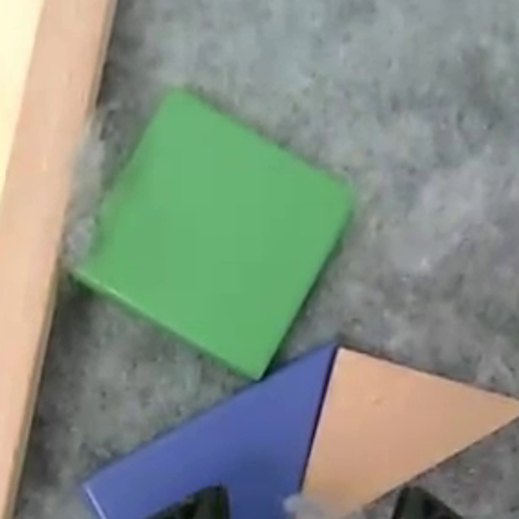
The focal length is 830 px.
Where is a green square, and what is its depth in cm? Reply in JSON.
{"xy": [219, 225], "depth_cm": 13.7}
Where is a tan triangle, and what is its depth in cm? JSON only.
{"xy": [394, 420], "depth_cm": 13.9}
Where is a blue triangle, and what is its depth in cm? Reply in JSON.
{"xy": [247, 446], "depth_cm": 13.5}
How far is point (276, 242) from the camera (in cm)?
13.9
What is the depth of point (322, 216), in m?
0.140
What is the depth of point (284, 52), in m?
0.144
